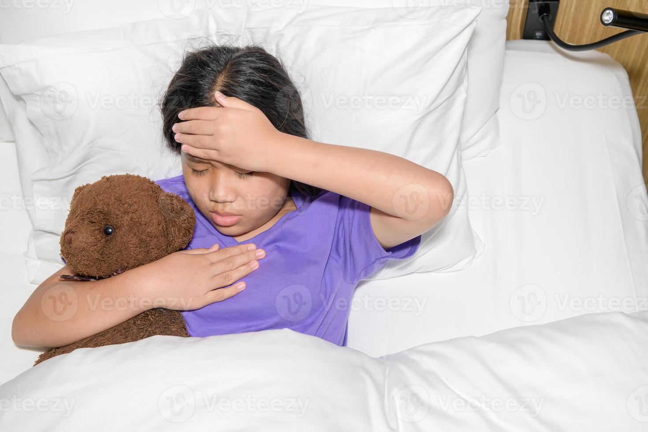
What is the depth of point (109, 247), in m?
0.820
